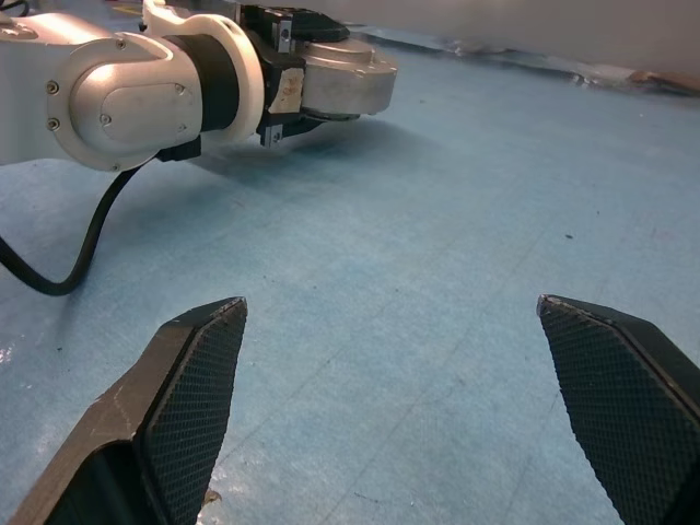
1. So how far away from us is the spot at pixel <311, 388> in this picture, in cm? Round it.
15 centimeters
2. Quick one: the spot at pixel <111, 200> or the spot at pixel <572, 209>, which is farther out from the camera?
the spot at pixel <572, 209>
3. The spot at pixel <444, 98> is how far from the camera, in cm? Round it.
42 centimeters
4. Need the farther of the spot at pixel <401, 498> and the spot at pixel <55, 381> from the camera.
the spot at pixel <55, 381>
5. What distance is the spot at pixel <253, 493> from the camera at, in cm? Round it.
12 centimeters
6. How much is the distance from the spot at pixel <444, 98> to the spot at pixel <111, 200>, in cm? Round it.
33 centimeters
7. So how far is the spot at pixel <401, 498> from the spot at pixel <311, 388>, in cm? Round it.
4 centimeters
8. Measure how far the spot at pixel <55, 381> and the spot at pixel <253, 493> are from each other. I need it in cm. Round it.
8 centimeters
